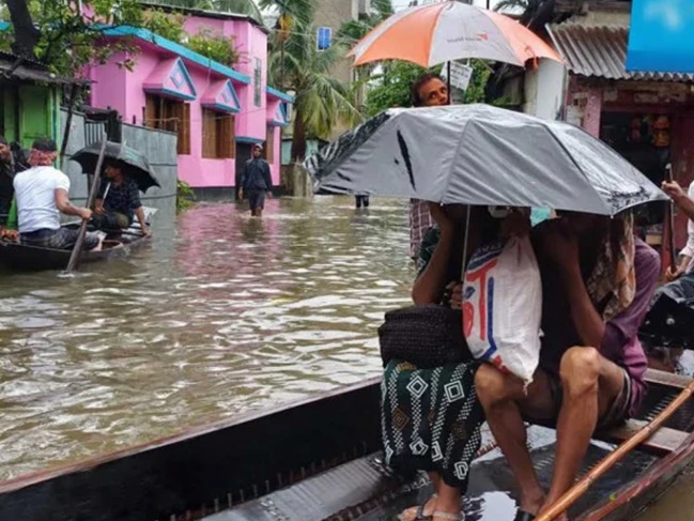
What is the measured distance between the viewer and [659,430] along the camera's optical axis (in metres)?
3.49

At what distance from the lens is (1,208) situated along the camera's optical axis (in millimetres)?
12520

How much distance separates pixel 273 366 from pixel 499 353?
3.22 metres

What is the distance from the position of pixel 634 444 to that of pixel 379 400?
125 cm

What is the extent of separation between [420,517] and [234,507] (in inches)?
30.7

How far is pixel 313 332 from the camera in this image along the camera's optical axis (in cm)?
687

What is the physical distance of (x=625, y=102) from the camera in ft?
35.3

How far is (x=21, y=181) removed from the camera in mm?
8930

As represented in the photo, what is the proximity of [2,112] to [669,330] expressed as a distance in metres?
12.4

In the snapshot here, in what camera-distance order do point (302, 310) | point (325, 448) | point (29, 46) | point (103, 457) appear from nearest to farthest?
1. point (103, 457)
2. point (325, 448)
3. point (302, 310)
4. point (29, 46)

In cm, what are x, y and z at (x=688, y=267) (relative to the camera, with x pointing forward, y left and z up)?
(539, -238, -5)

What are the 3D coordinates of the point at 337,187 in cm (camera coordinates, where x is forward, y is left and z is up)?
(263, 3, 24)

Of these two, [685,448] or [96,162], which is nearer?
[685,448]

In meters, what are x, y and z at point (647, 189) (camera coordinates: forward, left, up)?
(2.83, -1.10, 0.26)

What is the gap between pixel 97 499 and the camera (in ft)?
9.62

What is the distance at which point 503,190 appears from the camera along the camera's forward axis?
242 centimetres

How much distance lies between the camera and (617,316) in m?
3.15

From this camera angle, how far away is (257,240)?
45.3ft

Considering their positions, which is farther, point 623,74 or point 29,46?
point 29,46

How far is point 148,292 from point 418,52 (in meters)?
4.35

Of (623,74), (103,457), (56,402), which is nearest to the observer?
(103,457)

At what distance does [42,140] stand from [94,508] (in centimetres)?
668
